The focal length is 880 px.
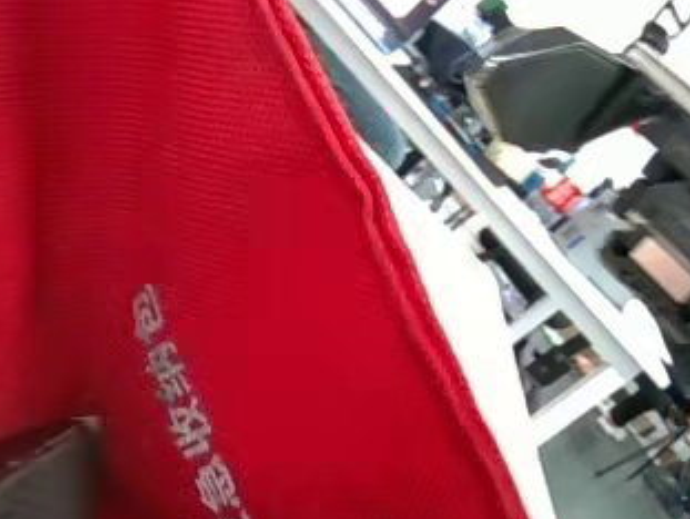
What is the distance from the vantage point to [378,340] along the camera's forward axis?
0.082 metres

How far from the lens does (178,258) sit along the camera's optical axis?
91mm

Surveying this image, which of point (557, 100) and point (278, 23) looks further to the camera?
point (557, 100)

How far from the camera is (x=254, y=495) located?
9.1 centimetres

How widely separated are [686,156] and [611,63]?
29 millimetres

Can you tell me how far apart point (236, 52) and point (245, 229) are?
0.056 ft

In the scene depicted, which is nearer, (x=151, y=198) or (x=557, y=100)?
(x=151, y=198)

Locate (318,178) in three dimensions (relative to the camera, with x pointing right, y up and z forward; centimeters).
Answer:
(-0.2, 0.7, 8.3)

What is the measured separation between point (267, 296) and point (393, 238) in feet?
0.049

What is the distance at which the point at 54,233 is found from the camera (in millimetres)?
96

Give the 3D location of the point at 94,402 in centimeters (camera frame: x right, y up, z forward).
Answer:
(-2.9, -1.7, 9.8)

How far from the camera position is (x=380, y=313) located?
0.268ft

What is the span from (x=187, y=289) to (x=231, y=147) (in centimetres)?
1.6

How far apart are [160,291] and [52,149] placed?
2.0 centimetres

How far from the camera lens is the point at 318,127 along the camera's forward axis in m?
0.083

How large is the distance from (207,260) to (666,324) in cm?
15.7

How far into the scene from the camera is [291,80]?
8.3cm

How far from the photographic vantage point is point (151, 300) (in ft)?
0.305

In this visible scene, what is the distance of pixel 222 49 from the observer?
0.280ft

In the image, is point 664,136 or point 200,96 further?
point 664,136

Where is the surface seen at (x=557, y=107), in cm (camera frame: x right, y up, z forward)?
(5.2, 3.7, 22.0)
